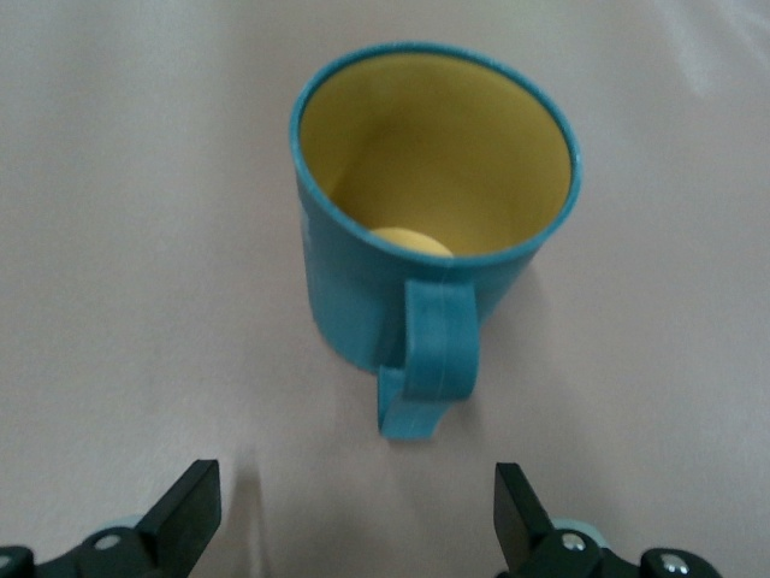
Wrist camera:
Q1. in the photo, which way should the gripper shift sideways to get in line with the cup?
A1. right

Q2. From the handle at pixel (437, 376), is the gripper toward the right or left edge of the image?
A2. left

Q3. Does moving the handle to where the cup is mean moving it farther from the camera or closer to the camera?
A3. farther

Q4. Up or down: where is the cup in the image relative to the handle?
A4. up

